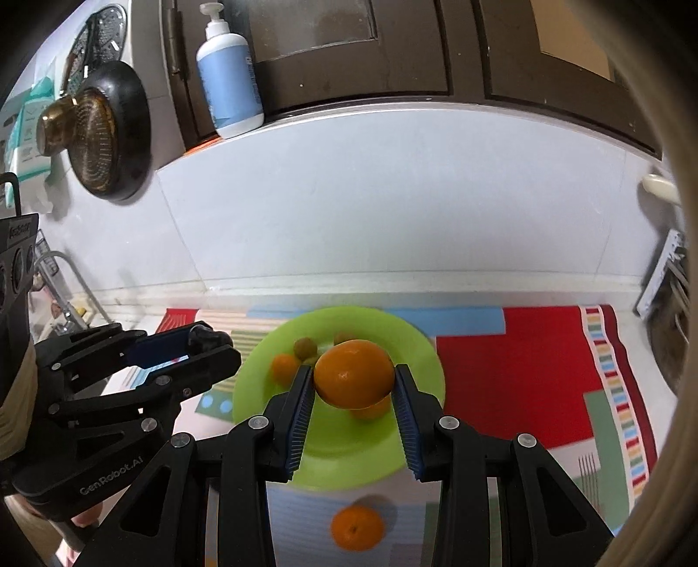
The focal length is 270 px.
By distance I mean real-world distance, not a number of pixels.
Query: Length of the straight line joining pixel (427,264) and pixel (327,389)?
Result: 23.4cm
Query: is pixel (242,118) behind pixel (546,318) depth-wise
Reply YES or NO.
Result: NO
Query: the depth at pixel (248,83)?
Result: 20.1cm
Query: I'm wondering how far pixel (381,97) is from pixel (344,371).
Result: 29.1cm
Query: Quick one: depth of pixel (427,264)?
Result: 30.2cm
Query: Give me the range from the camera to pixel (327,389).
Result: 10.4cm
